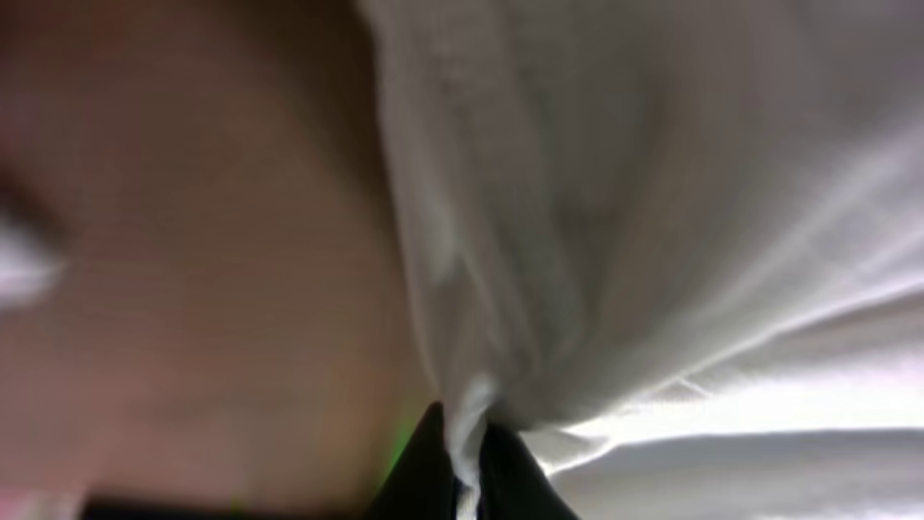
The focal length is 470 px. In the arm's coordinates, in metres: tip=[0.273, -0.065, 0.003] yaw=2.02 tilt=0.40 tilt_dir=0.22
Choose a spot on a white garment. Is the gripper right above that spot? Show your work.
White garment: at (656, 150)
Spot straight below the gripper: (466, 370)
Offset right in the picture ≈ 0.028 m
Offset up in the picture ≈ 0.051 m
Picture right, in the arm's axes = (cos(yaw), sin(yaw)) = (cos(2.02), sin(2.02)) = (-0.434, 0.901)
Picture up, in the arm's axes = (-sin(yaw), cos(yaw)) = (-0.901, -0.434)
Move = offset right × picture right + offset up × picture up = 0.028 × (-0.434, 0.901) + 0.051 × (-0.901, -0.434) = (-0.058, 0.003) m
Target = tip + move = (0.273, -0.065) + (-0.058, 0.003) = (0.215, -0.062) m
Distance to move = √((-0.058)² + 0.003²) = 0.058 m
Lined up (within 0.02 m)? 0.058 ≥ 0.02, so no
